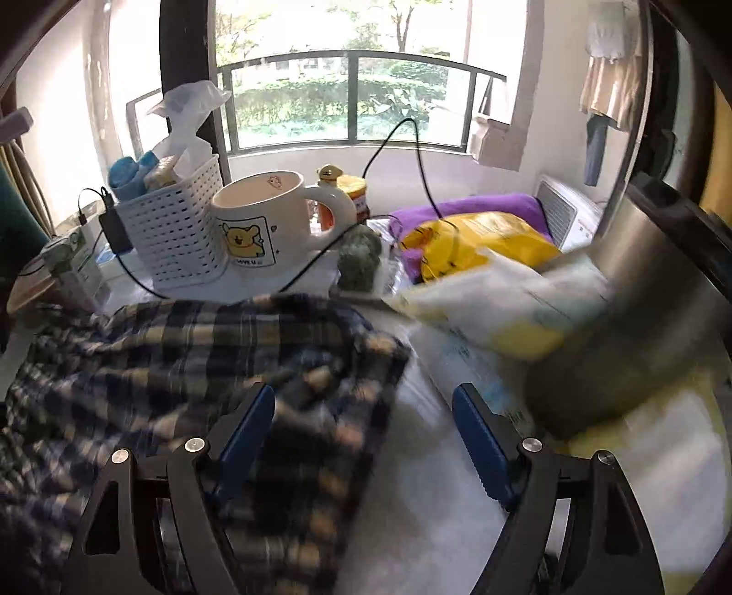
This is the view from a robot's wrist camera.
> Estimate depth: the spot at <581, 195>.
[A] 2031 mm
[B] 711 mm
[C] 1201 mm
[C] 1201 mm
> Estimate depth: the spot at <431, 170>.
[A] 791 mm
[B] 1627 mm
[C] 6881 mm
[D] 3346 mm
[B] 1627 mm
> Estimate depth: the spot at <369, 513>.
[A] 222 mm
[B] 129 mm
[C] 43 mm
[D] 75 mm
[B] 129 mm
